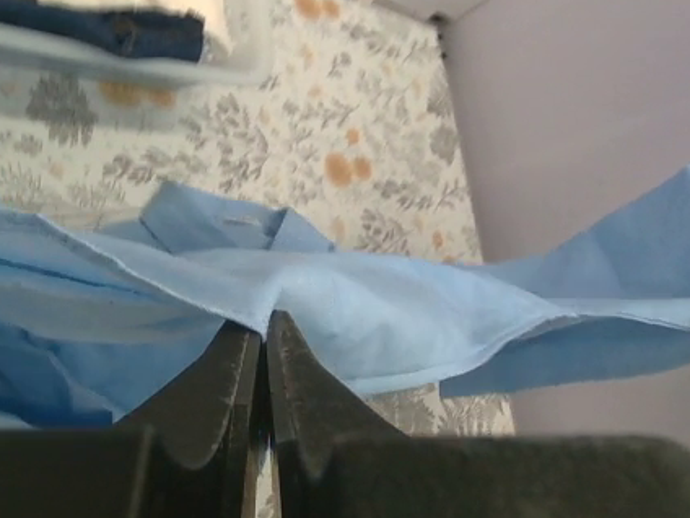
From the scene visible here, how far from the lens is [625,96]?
79.9 cm

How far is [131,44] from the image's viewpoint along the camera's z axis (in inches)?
16.03

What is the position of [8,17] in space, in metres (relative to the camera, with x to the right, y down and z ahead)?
(-0.202, -0.146, 0.359)

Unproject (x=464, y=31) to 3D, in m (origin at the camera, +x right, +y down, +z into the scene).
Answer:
(0.173, -0.332, 0.949)

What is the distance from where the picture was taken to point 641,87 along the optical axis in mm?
786

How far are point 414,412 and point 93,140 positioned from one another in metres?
0.437

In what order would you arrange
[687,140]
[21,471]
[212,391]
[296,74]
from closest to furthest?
[21,471]
[212,391]
[296,74]
[687,140]

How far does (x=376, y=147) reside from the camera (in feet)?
2.511

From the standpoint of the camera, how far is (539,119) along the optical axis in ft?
2.859

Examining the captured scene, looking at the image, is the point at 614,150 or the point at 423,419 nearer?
the point at 423,419

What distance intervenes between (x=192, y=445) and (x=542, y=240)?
846mm

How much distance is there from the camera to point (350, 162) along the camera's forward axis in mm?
728

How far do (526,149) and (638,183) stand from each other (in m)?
0.151

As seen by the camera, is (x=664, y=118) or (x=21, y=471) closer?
(x=21, y=471)

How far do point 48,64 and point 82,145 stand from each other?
0.227ft

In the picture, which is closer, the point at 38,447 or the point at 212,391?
the point at 38,447

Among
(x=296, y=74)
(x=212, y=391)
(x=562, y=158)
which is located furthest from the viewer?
(x=562, y=158)

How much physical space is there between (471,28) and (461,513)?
3.249 ft

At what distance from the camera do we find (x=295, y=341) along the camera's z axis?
11.8cm

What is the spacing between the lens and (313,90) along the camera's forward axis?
2.332ft

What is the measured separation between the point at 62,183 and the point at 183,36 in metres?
0.149

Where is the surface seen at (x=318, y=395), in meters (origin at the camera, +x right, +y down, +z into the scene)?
(-0.004, 0.019, 0.092)

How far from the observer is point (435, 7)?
0.931 metres
